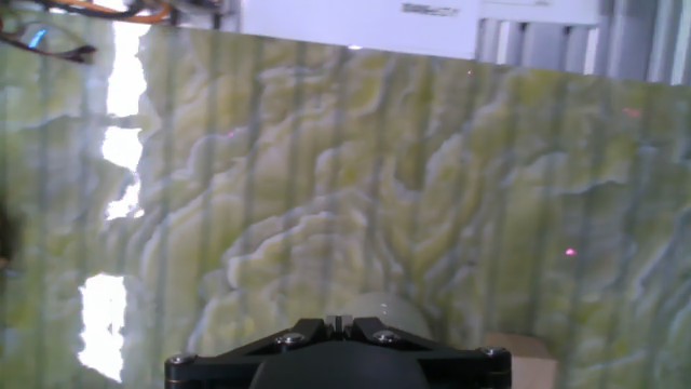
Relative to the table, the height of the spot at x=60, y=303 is 0.0 cm.
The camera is 46.2 cm above the table.
